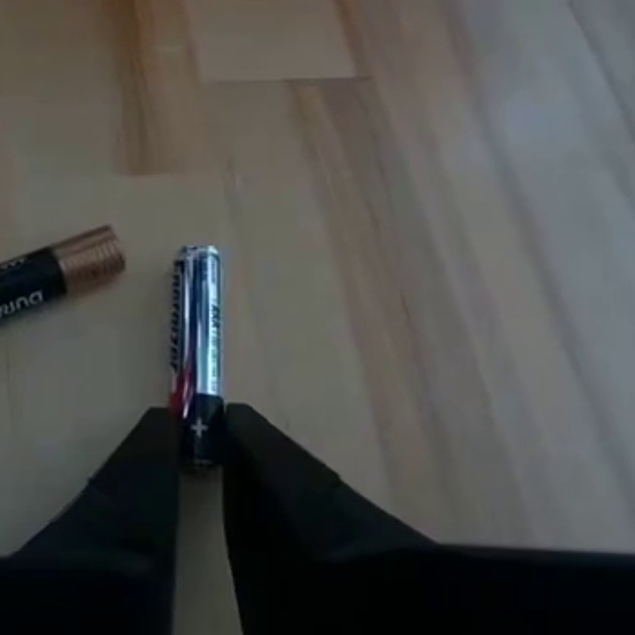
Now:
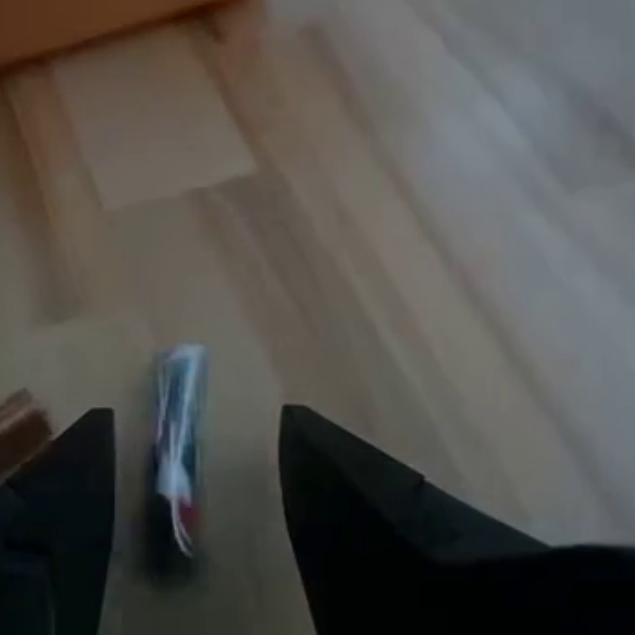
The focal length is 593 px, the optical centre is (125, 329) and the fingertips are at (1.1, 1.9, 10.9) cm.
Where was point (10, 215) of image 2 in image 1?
[106, 71]
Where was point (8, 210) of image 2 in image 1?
[105, 60]
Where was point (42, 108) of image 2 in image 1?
out of view
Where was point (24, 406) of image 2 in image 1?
[108, 242]
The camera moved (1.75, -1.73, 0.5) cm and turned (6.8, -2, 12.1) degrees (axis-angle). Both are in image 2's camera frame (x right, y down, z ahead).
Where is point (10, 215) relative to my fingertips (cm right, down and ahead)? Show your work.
Match in image 1: (106, 71)
Lens distortion: small
Corrected for the turn = (106, 71) rotated by (-6.8, 2, -12.1) degrees = (83, 158)
Shift in x = 83 - 10 = 73 px
Pixels from centre = 83 - 125 = -42 px
Depth = (focal length * move right - pixels from centre * move ahead) / shift = (593 * 1.75 - (-42) * 0.5) / 73 = (1037.75 - (-21)) / 73 = 1058.75 / 73 = 14.5 cm
Right of the camera = (x - centre x) * depth / focal length = (10 - 125) * 14.5 / 593 = -2.8 cm
Down from the camera = (y - centre y) * depth / focal length = (215 - 329) * 14.5 / 593 = -2.8 cm
From the fingertips = (right, down, depth) - fingertips = (-2.8, -2.8, 14.5) - (1.1, 1.9, 10.9) = (-3.9, -4.7, 3.6) cm
If I closed now, would that point be between the fingertips? no
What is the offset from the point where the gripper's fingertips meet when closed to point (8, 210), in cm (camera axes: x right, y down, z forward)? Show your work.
Match in image 1: (105, 60)
Lens distortion: small
Corrected for the turn = (105, 60) rotated by (-6.8, 2, -12.1) degrees = (80, 148)
Shift in x = 80 - 8 = 72 px
Pixels from centre = 80 - 125 = -45 px
Depth = (focal length * move right - pixels from centre * move ahead) / shift = (593 * 1.75 - (-45) * 0.5) / 72 = (1037.75 - (-22.5)) / 72 = 1060.25 / 72 = 14.7 cm
Right of the camera = (x - centre x) * depth / focal length = (8 - 125) * 14.7 / 593 = -2.9 cm
Down from the camera = (y - centre y) * depth / focal length = (210 - 329) * 14.7 / 593 = -2.9 cm
From the fingertips = (right, down, depth) - fingertips = (-2.9, -2.9, 14.7) - (1.1, 1.9, 10.9) = (-4.0, -4.8, 3.8) cm
If I closed now, would that point be between the fingertips? no
